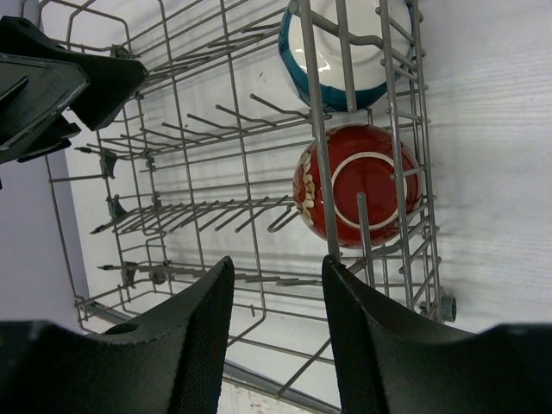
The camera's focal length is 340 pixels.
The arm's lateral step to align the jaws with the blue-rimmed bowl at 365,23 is 6 centimeters to the right.
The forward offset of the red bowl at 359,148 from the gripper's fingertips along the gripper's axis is 11 centimeters.
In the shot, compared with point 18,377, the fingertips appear higher.
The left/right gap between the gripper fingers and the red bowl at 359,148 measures 6 centimeters to the right.
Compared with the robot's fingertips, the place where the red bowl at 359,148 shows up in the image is higher.
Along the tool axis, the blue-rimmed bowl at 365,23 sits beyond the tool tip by 17 centimeters.
